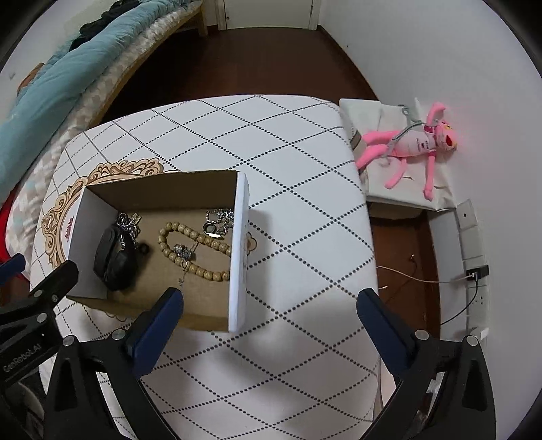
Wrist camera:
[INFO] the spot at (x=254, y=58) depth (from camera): 103 cm
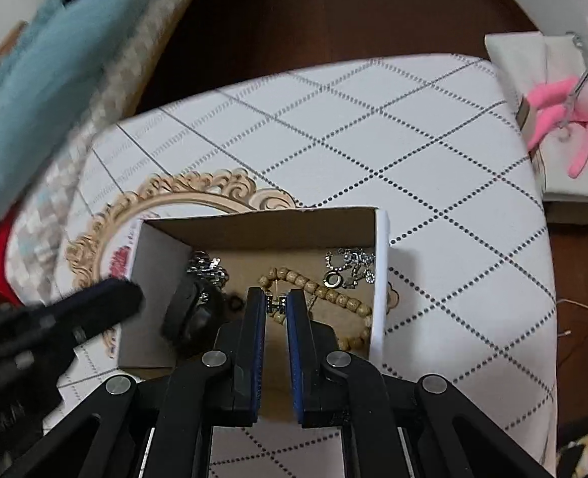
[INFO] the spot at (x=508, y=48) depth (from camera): 48 cm
